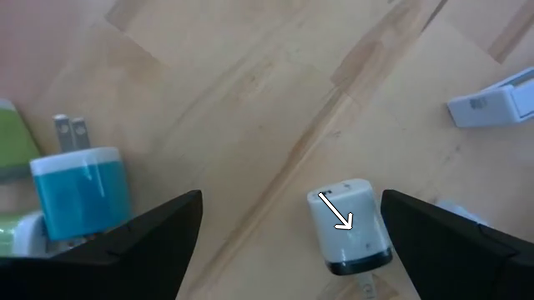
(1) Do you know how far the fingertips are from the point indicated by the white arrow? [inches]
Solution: From the fingertips, the distance to the point indicated by the white arrow comes to 1.0 inches.
